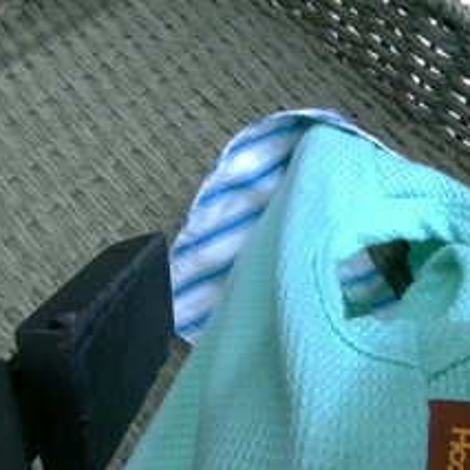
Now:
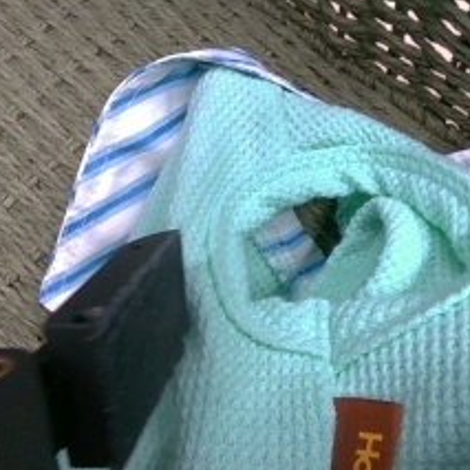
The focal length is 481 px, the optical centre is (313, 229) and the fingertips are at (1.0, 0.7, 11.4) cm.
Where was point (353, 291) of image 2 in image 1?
[434, 317]
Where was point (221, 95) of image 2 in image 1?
[325, 147]
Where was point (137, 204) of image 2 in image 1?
[239, 233]
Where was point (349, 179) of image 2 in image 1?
[427, 227]
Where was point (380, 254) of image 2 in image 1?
[459, 289]
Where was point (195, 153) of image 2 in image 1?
[301, 194]
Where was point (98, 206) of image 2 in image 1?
[205, 233]
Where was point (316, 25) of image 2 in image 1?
[394, 92]
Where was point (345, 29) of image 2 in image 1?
[421, 98]
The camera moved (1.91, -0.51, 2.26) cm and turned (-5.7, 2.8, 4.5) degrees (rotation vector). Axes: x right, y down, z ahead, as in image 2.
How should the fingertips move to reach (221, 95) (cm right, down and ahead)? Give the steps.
In image 1: (325, 147)
Lens distortion: small
Without the rotation = (325, 147) rotated by (5.7, -2.8, -4.5) degrees = (293, 97)
Shift in x = 293 - 221 = 72 px
Pixels from centre = 293 - 313 = -20 px
Depth = (focal length * move right - pixels from centre * move ahead) / shift = (481 * 1.91 - (-20) * 2.26) / 72 = (918.71 - (-45.2)) / 72 = 963.91 / 72 = 13.4 cm
Right of the camera = (x - centre x) * depth / focal length = (221 - 313) * 13.4 / 481 = -2.6 cm
Down from the camera = (y - centre y) * depth / focal length = (95 - 229) * 13.4 / 481 = -3.7 cm
From the fingertips = (right, down, depth) - fingertips = (-2.6, -3.7, 13.4) - (1.0, 0.7, 11.4) = (-3.6, -4.4, 2.0) cm
Would the fingertips close on that exact spot? no
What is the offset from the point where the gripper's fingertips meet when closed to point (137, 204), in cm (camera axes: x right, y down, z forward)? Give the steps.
In image 1: (239, 233)
Lens distortion: small
Without the rotation = (239, 233) rotated by (5.7, -2.8, -4.5) degrees = (213, 192)
Shift in x = 213 - 137 = 76 px
Pixels from centre = 213 - 313 = -100 px
Depth = (focal length * move right - pixels from centre * move ahead) / shift = (481 * 1.91 - (-100) * 2.26) / 76 = (918.71 - (-226)) / 76 = 1144.71 / 76 = 15.1 cm
Right of the camera = (x - centre x) * depth / focal length = (137 - 313) * 15.1 / 481 = -5.5 cm
Down from the camera = (y - centre y) * depth / focal length = (204 - 229) * 15.1 / 481 = -0.8 cm
From the fingertips = (right, down, depth) - fingertips = (-5.5, -0.8, 15.1) - (1.0, 0.7, 11.4) = (-6.5, -1.5, 3.7) cm
Would the fingertips close on that exact spot? no
